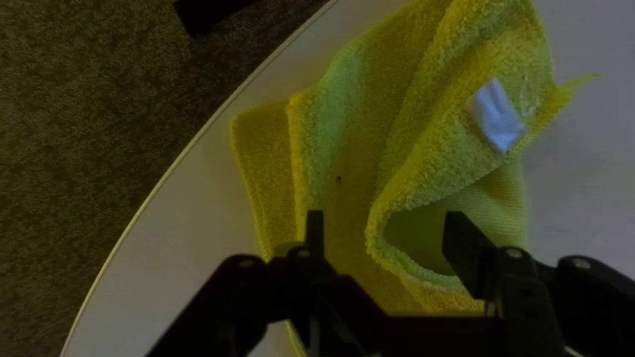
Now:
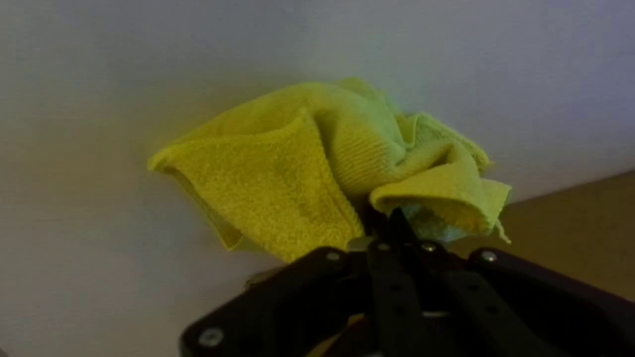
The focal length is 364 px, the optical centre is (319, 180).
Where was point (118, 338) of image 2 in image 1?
out of view
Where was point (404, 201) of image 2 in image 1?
moved
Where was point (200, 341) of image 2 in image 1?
on the gripper
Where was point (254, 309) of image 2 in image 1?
on the gripper
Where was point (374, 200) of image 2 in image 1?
moved
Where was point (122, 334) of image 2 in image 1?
out of view
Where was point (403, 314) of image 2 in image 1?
on the gripper
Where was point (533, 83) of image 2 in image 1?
out of view
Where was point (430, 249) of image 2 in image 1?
on the gripper
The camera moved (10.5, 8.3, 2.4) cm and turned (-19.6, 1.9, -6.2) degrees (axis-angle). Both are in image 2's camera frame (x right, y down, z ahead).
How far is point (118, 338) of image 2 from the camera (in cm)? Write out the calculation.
Same point in image 1: out of view, so can't triangulate
Depth by eye ≈ 45.3 cm
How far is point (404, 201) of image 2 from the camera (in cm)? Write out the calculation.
Same point in image 1: it moved, so can't triangulate
Depth by eye ≈ 15.5 cm
